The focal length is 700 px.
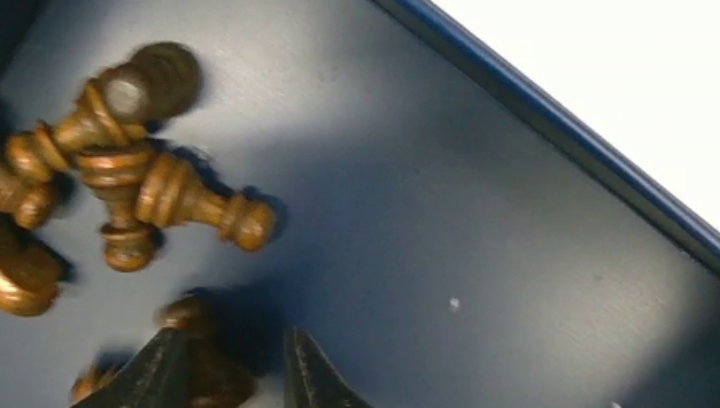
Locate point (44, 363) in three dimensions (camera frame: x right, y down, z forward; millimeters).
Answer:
(-77, 39, 160)

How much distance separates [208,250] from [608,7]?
0.316ft

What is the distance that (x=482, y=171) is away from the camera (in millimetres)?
152

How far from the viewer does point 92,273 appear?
15.6cm

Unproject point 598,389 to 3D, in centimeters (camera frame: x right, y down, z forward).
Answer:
(5.3, 4.2, 16.1)

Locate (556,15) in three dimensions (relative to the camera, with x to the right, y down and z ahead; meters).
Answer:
(0.038, -0.037, 0.148)

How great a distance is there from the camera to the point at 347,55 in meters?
0.147

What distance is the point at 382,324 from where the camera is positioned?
15.9 centimetres

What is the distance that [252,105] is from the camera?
0.149 metres

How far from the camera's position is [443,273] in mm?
156

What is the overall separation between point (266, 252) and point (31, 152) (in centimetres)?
5.4

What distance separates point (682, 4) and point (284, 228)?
91mm

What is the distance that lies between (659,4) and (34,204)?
0.132 metres

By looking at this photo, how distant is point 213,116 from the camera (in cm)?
14.9

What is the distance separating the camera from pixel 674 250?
0.155 metres

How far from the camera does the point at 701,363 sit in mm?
160

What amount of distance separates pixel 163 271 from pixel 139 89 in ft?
0.165

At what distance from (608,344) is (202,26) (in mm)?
111
